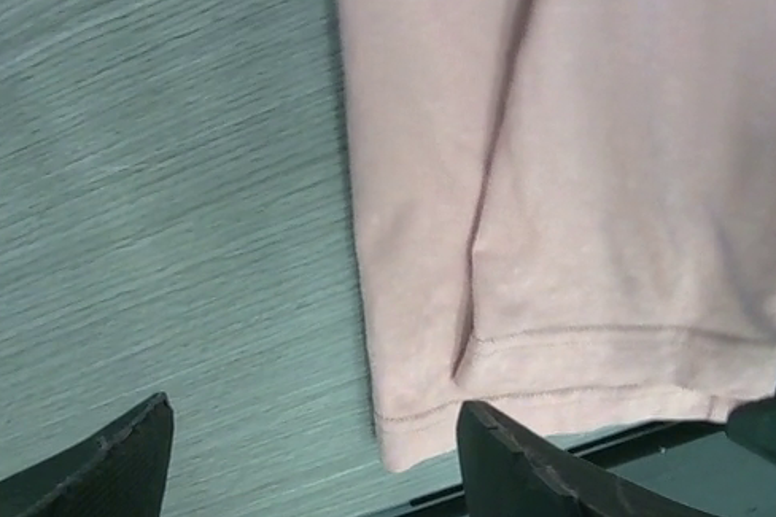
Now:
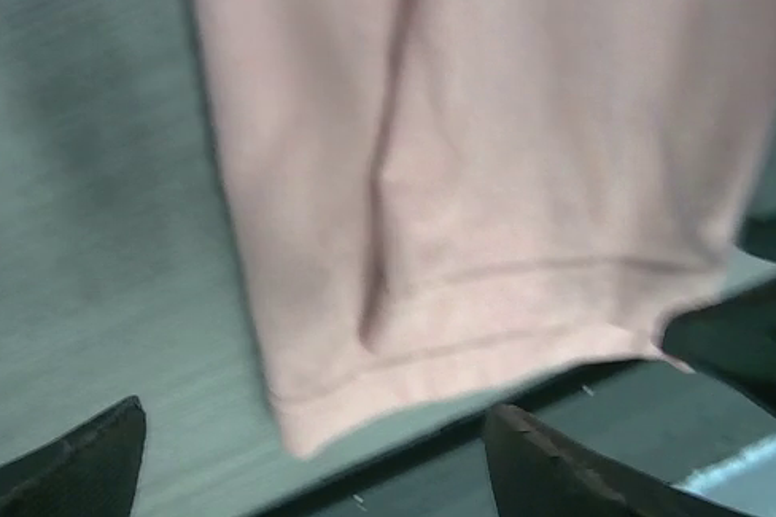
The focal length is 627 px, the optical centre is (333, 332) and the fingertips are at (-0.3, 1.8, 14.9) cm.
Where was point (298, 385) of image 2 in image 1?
[398, 408]
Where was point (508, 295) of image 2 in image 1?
[581, 351]
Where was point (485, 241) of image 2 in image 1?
[560, 303]
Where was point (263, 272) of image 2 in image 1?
[378, 313]
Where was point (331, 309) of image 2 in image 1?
[429, 348]
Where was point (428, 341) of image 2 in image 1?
[509, 383]
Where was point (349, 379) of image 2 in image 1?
[440, 408]
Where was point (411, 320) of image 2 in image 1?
[494, 364]
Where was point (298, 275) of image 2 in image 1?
[405, 318]
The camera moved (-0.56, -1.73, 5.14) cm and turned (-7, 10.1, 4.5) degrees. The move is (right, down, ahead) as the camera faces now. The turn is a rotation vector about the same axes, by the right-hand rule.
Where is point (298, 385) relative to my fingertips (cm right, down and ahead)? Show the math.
In image 1: (398, 408)
Lens distortion: small
Corrected for the turn = (398, 408) rotated by (7, -10.1, -4.5) degrees = (290, 330)
Parallax in y = 330 - 385 = -55 px
Pixels from centre = 330 - 332 = -2 px
Depth = (focal length · move down - pixels from centre · move ahead) / parallax = (627 · (-1.73) - (-2) · 5.14) / (-55) = (-1084.71 - (-10.28)) / (-55) = -1074.43 / (-55) = 19.5 cm
Right of the camera = (x - centre x) · depth / focal length = (298 - 333) · 19.5 / 627 = -1.1 cm
Down from the camera = (y - centre y) · depth / focal length = (385 - 332) · 19.5 / 627 = 1.6 cm
Offset = (right, down, depth) - fingertips = (-1.1, 1.6, 19.5) - (-0.3, 1.8, 14.9) = (-0.8, -0.2, 4.6) cm
Between the fingers? no
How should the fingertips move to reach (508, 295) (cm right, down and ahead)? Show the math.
In image 1: (581, 351)
Lens distortion: small
Corrected for the turn = (581, 351) rotated by (7, -10.1, -4.5) degrees = (459, 261)
Parallax in x = 459 - 508 = -49 px
Pixels from centre = 459 - 333 = 126 px
Depth = (focal length · move right - pixels from centre · move ahead) / parallax = (627 · (-0.56) - 126 · 5.14) / (-49) = (-351.12 - 647.64) / (-49) = -998.76 / (-49) = 20.4 cm
Right of the camera = (x - centre x) · depth / focal length = (508 - 333) · 20.4 / 627 = 5.7 cm
Down from the camera = (y - centre y) · depth / focal length = (295 - 332) · 20.4 / 627 = -1.2 cm
Offset = (right, down, depth) - fingertips = (5.7, -1.2, 20.4) - (-0.3, 1.8, 14.9) = (6.0, -3.0, 5.5) cm
Between the fingers? no
